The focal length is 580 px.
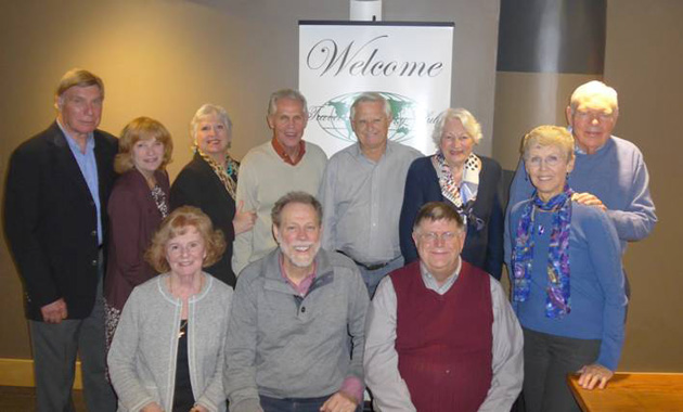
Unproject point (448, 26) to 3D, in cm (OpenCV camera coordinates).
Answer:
(64, -107, 348)

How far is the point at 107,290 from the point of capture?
268 cm

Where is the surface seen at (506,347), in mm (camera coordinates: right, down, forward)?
(620, 531, 2178)

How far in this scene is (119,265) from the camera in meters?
2.63

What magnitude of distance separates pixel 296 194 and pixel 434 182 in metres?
0.79

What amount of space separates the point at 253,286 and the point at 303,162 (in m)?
1.02

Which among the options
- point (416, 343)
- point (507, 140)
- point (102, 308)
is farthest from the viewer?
point (507, 140)

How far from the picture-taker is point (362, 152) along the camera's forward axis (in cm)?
298

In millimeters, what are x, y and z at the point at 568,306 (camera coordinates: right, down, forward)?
(850, 375, 2174)

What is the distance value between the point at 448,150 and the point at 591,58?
120 cm

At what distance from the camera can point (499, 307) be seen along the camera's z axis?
218 centimetres

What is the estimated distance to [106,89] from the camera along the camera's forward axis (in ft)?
12.5

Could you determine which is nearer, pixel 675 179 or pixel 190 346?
pixel 190 346

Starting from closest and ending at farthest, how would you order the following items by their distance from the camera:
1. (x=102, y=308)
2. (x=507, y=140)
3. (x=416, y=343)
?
(x=416, y=343)
(x=102, y=308)
(x=507, y=140)

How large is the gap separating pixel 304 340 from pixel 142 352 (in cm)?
62

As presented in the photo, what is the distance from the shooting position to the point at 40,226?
8.52 ft

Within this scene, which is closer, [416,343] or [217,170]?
[416,343]

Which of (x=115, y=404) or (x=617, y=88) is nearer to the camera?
(x=115, y=404)

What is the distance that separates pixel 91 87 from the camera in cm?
270

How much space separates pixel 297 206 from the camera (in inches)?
86.9

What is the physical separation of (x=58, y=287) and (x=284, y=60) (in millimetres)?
1921

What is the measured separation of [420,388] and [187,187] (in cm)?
145

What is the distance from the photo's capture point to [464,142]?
276 centimetres
